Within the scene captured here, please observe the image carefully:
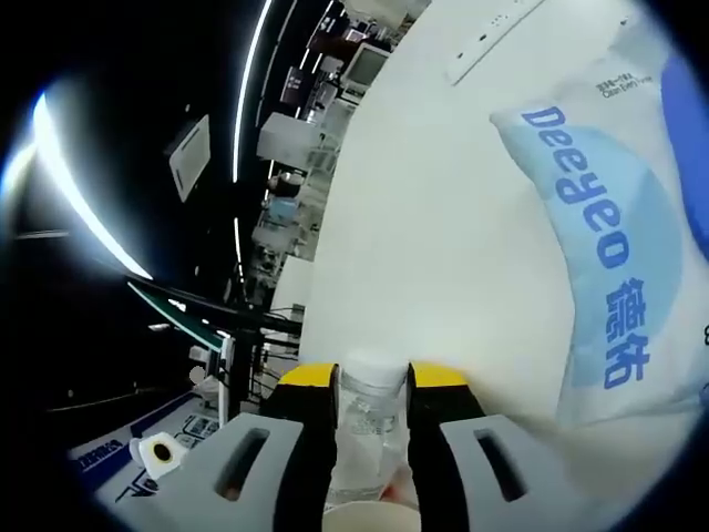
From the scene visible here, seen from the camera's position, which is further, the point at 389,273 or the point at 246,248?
the point at 246,248

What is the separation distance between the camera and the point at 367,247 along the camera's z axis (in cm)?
25.0

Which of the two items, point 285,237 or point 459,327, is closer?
point 459,327

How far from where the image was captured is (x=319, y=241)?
54.5 cm

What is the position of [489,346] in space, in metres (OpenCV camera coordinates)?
(0.052, 0.037, 0.085)

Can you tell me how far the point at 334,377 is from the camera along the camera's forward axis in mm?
91

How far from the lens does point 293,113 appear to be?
4529 millimetres

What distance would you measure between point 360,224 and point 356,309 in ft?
0.369

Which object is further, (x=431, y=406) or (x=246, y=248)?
(x=246, y=248)

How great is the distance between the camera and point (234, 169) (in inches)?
172.22

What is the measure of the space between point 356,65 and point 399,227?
2401 millimetres

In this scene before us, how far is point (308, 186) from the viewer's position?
3.987m

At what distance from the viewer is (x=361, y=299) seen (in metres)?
0.225

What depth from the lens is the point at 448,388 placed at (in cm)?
7.9

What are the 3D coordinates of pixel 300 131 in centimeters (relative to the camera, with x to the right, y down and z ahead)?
(-147.8, -281.4, 449.0)

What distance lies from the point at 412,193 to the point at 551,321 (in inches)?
5.86

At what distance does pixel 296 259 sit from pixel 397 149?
176.0cm

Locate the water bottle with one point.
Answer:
(369, 426)
